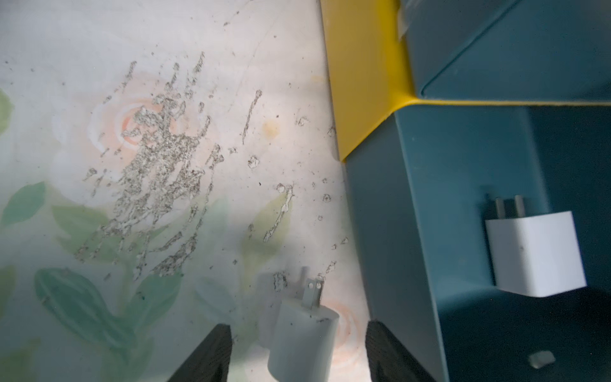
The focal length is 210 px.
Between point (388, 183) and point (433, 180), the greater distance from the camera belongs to point (433, 180).
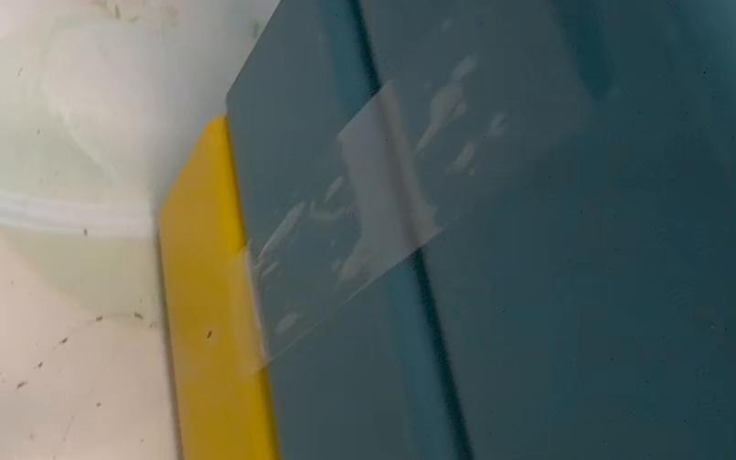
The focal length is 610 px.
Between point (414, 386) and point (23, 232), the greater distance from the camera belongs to point (23, 232).
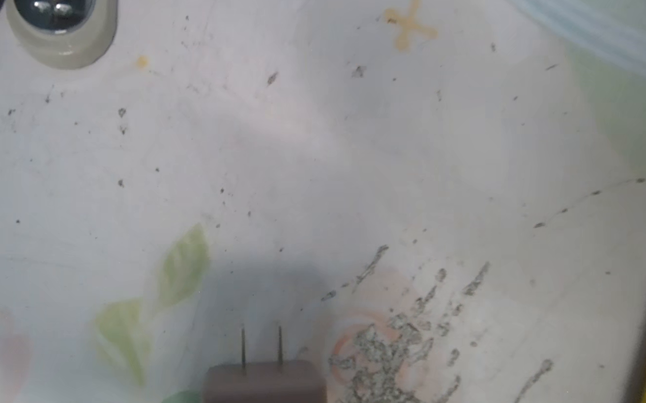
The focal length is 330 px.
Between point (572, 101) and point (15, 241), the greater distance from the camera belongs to point (572, 101).
